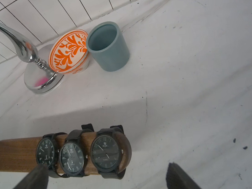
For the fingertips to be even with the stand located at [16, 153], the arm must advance 11.9 centimeters.
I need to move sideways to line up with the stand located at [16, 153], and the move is 15.1 centimeters to the left.
